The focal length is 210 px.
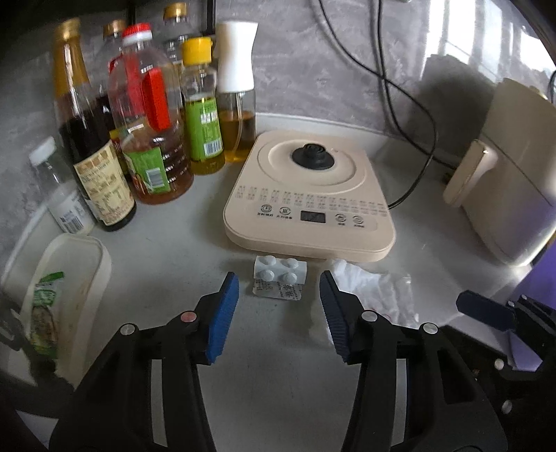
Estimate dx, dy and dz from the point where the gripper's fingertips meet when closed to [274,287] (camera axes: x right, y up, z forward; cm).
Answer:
(-0.3, -1.7, 3.6)

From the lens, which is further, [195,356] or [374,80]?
[374,80]

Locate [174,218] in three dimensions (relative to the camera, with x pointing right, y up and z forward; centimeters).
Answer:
(-11.8, 0.6, 22.6)

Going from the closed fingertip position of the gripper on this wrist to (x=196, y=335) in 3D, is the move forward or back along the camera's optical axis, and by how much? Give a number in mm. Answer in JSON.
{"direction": "back", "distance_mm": 63}

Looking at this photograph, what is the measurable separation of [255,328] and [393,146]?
34.8 cm

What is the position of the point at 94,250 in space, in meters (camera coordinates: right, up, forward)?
(-0.193, -0.029, 0.162)

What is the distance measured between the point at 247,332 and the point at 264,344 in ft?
0.054

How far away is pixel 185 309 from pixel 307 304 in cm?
10.3

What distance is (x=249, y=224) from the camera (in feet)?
0.618

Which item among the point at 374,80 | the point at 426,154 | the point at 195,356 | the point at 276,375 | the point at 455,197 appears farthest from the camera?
the point at 426,154

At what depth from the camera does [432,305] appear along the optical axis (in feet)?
0.532

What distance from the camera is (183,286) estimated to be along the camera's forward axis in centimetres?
17.1

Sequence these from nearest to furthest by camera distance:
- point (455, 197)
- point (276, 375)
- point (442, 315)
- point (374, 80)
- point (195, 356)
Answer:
1. point (195, 356)
2. point (276, 375)
3. point (442, 315)
4. point (455, 197)
5. point (374, 80)

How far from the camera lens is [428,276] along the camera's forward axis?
0.608ft

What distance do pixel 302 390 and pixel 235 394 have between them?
4.8 cm

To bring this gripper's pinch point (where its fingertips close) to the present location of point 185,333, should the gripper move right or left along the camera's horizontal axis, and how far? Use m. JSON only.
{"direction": "left", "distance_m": 0.033}

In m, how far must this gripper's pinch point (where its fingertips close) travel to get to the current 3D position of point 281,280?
0.034

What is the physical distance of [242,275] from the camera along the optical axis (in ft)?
0.601

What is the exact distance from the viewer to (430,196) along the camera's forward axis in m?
0.283

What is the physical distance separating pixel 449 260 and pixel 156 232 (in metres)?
0.349

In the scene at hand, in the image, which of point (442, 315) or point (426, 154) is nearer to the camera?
point (442, 315)

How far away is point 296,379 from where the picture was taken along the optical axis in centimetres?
12.5

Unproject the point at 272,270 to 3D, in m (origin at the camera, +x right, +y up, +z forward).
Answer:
(-0.004, -0.036, 0.163)

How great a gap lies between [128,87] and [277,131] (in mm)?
235

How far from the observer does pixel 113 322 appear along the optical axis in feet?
0.443

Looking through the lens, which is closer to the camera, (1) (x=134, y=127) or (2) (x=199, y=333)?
(2) (x=199, y=333)

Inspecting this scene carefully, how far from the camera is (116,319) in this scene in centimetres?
13.8
